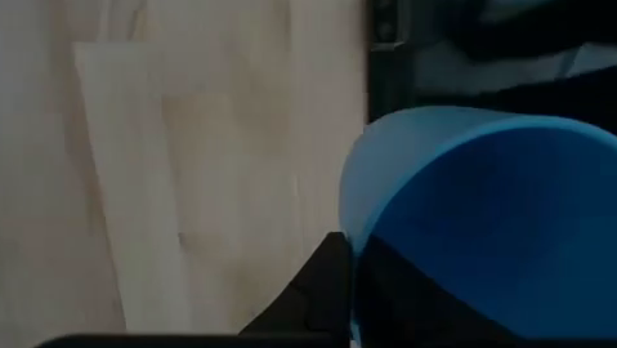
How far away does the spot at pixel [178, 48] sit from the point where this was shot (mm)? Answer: ~280 millimeters.
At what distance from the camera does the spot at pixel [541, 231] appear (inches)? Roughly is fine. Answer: ~5 inches.
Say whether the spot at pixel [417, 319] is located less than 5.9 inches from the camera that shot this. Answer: Yes.
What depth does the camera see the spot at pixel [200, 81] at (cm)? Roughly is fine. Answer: ~29 centimeters.
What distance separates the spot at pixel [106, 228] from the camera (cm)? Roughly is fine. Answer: ~29 centimeters.
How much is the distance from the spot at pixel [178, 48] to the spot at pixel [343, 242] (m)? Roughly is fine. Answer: ~0.23 meters.
